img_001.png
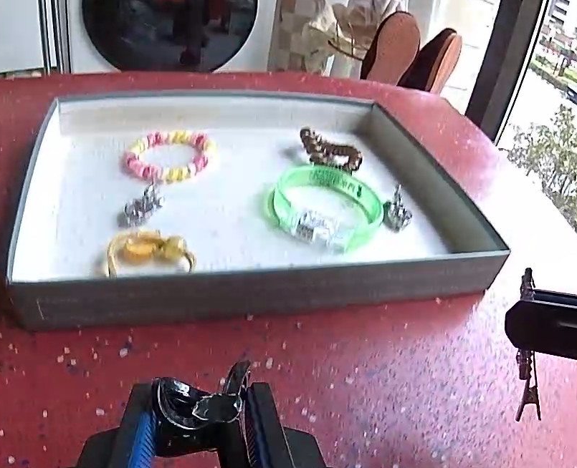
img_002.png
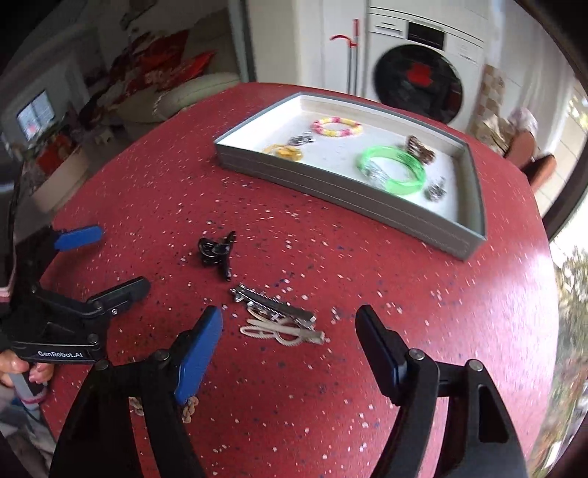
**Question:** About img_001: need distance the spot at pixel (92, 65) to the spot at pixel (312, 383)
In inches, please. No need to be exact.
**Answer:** 49

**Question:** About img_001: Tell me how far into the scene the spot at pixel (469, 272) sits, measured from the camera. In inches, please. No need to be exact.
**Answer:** 10

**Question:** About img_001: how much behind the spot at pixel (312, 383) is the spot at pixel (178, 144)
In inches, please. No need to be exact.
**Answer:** 5

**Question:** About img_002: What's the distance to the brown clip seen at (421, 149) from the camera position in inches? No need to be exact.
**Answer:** 10

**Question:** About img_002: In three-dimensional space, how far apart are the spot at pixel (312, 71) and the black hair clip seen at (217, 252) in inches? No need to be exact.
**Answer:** 49

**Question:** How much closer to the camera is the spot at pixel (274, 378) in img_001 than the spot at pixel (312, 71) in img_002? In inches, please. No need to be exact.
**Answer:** 29

